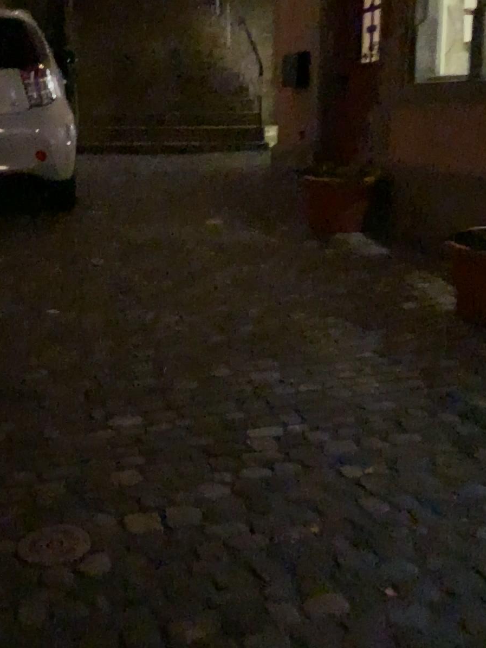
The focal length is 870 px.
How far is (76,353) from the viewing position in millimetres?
3516

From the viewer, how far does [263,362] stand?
3.45 meters

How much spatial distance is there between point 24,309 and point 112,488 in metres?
1.74

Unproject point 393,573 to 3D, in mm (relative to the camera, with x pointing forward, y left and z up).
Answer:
(2146, -364, -603)

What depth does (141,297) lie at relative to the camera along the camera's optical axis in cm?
421

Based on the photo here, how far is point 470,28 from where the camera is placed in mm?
4714

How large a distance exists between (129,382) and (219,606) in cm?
134

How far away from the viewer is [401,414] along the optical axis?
3.01m

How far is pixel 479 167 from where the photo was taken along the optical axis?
4.72 metres

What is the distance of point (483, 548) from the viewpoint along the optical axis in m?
2.25

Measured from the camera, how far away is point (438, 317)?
4012 mm

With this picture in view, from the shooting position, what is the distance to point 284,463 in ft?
8.78

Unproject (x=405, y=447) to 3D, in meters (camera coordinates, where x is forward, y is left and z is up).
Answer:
(2.78, -0.51, -0.39)

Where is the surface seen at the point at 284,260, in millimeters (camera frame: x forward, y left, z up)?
(4823, -227, 354)
